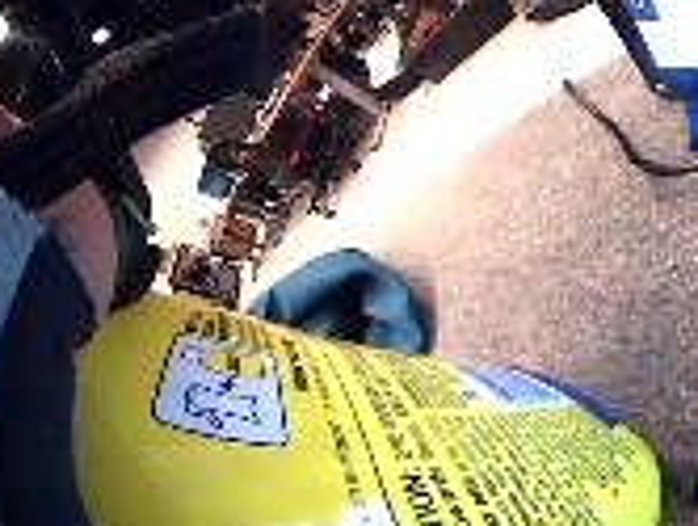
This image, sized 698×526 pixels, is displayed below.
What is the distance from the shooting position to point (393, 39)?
1.690 metres

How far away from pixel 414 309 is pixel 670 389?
12.6cm

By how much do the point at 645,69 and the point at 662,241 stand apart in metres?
0.067

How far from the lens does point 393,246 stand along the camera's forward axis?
23.4cm

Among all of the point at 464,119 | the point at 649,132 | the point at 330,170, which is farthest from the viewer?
the point at 330,170

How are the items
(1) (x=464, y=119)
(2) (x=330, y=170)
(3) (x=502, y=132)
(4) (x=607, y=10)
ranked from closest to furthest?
(4) (x=607, y=10) < (3) (x=502, y=132) < (1) (x=464, y=119) < (2) (x=330, y=170)

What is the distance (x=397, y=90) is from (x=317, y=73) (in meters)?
0.543

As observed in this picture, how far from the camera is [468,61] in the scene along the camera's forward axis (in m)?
1.365

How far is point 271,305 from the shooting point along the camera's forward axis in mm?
195

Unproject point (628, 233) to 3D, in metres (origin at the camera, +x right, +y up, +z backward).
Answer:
(0.095, 0.009, -0.080)

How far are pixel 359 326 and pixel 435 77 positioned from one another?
167.9 cm

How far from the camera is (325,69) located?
1945mm

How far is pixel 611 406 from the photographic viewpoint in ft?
0.240

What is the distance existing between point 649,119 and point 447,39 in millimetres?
1606

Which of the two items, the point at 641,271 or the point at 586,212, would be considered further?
the point at 586,212

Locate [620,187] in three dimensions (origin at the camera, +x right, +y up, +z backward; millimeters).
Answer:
(99, 28, -86)

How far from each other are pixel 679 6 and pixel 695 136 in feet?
0.140

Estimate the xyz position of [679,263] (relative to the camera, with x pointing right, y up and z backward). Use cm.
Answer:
(9.9, -0.3, -6.1)

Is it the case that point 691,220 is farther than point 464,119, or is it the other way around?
point 464,119

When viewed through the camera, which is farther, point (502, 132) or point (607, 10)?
point (502, 132)

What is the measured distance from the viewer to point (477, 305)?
0.467ft

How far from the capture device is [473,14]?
1132 millimetres

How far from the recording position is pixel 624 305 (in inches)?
3.04
